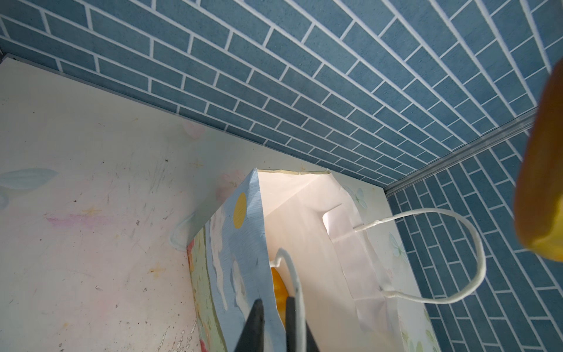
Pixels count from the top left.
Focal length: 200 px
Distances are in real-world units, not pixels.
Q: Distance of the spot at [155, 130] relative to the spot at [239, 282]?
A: 43.2 centimetres
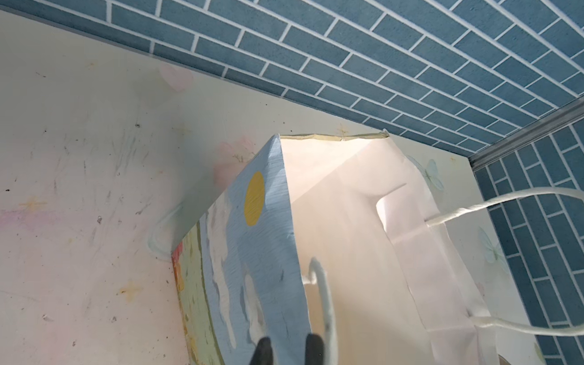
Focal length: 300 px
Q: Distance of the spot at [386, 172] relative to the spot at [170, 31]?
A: 42.6 centimetres
